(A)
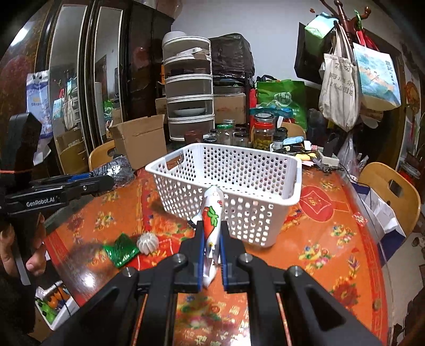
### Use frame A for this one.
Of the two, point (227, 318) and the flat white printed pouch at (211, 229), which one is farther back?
Point (227, 318).

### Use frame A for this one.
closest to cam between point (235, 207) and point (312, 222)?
Point (235, 207).

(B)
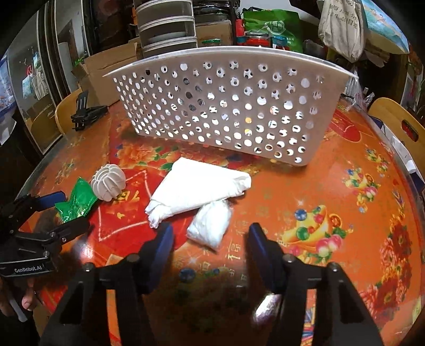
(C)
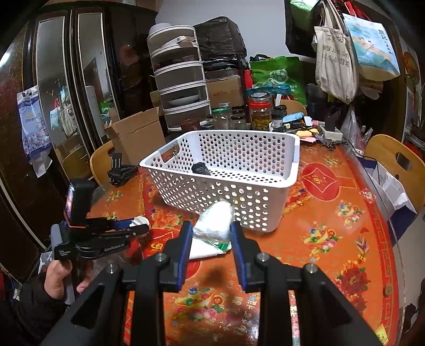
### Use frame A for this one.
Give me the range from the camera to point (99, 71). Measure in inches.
66.3 inches.

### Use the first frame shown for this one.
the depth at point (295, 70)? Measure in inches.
27.1 inches.

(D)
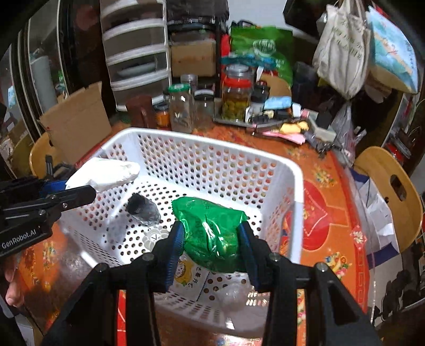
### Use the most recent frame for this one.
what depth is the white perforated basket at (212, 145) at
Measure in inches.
9.2 inches.

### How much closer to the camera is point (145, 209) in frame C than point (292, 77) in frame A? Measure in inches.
25.5 inches.

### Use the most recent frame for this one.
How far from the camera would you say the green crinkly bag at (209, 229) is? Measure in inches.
4.4 inches.

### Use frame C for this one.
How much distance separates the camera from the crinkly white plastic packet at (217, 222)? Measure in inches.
4.7 inches.

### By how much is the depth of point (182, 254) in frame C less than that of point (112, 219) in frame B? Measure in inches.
2.9 inches.

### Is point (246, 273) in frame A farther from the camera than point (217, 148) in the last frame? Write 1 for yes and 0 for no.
0

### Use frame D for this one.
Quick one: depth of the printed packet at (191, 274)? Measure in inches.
8.2 inches.

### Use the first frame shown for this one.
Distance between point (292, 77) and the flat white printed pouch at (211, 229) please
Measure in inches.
58.5 inches.

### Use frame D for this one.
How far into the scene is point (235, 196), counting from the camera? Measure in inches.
11.1 inches.

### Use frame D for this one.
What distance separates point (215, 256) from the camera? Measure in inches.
4.1 inches.

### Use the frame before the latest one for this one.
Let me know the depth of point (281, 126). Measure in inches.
25.4 inches.

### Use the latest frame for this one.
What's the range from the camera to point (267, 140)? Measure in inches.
17.5 inches.

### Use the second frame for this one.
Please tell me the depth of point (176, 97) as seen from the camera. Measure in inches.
5.9 inches.

